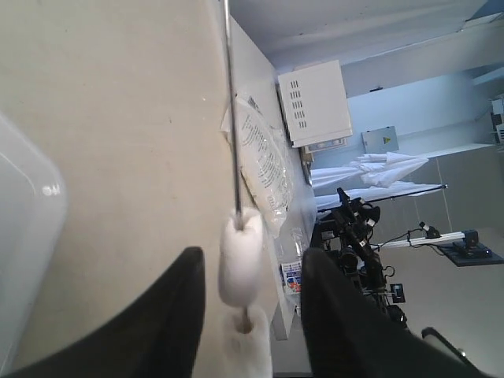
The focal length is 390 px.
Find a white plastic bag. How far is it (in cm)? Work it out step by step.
Pixel: (263, 161)
Opposite edges: (235, 102), (286, 215)
Size in pixels = sqrt((286 - 235)**2 + (215 - 102)**2) = 124 px
Real size ~ 25.3 cm
Distance = focal length * real size / size in pixels = 390 * 25.3 / 124 = 79.6 cm
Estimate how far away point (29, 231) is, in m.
0.235
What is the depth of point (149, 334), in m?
0.072
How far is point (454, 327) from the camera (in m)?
3.965
